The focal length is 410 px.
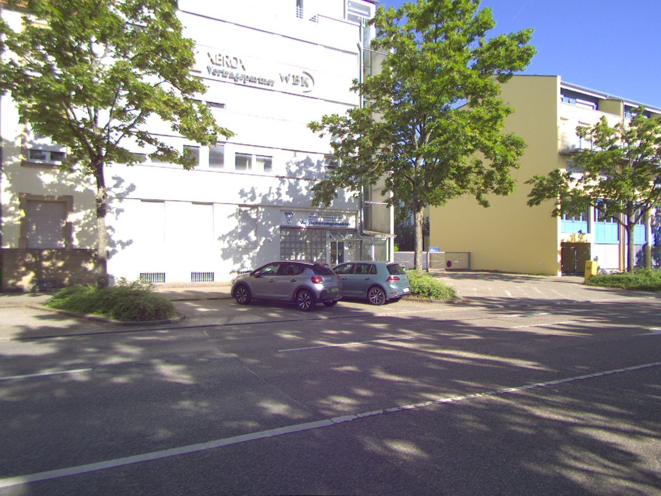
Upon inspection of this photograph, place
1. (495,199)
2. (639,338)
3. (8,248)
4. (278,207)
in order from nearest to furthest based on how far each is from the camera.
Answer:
(639,338), (8,248), (278,207), (495,199)

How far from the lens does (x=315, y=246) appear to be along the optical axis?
2243 cm

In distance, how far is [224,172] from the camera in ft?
64.8

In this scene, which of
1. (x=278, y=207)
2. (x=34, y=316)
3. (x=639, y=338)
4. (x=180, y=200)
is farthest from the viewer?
(x=278, y=207)

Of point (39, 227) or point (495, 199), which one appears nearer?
point (39, 227)

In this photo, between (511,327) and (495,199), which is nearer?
(511,327)

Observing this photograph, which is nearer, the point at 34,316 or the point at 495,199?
the point at 34,316

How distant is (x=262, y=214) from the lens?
20.8m

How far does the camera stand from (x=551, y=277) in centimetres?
2663

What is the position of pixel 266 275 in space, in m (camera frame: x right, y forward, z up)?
(-2.06, 13.04, -0.85)

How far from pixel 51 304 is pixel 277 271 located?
669 cm

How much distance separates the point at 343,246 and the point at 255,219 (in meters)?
5.43

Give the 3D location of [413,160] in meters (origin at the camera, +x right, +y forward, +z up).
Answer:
(3.33, 16.57, 3.36)

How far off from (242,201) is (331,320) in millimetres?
11727

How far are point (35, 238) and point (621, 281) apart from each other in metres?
28.7

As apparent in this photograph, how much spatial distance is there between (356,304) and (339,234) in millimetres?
9834

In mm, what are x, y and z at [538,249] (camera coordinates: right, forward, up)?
(16129, 32464, -68)

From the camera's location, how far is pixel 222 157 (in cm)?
1990

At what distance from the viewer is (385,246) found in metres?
24.4

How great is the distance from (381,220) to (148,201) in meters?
13.2

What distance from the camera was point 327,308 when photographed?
12560 mm

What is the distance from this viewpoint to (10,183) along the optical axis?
1573 cm

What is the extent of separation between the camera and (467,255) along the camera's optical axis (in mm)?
38697
